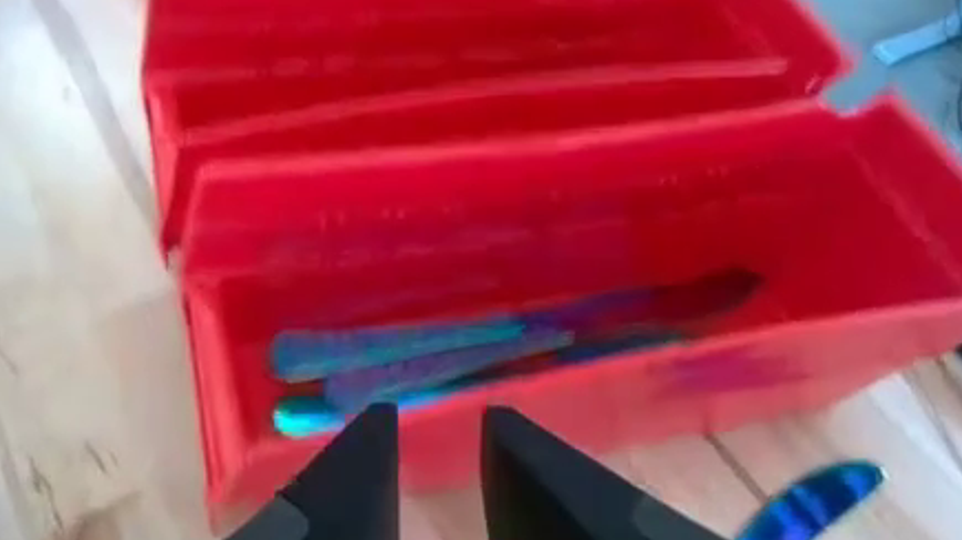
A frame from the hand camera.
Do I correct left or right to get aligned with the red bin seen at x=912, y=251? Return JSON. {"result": "right"}
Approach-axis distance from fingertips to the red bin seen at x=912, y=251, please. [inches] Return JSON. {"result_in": 7}
